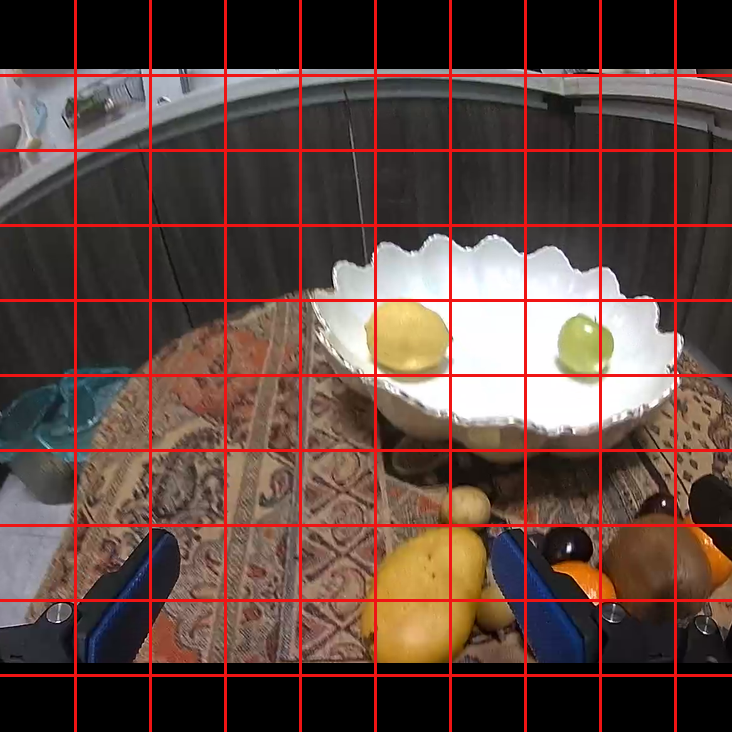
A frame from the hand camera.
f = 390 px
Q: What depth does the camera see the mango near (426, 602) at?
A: 12.9 cm
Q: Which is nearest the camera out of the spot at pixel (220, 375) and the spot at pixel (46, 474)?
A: the spot at pixel (220, 375)
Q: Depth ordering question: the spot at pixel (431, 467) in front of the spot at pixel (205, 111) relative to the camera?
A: yes
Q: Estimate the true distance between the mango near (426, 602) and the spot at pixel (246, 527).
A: 11.6 cm
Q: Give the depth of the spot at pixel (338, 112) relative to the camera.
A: 60.2 cm
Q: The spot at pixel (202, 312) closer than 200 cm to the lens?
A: yes
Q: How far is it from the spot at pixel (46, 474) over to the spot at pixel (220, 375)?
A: 86.6 cm
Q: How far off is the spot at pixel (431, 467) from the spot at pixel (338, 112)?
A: 65.5 cm
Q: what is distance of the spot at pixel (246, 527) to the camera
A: 19.8 cm
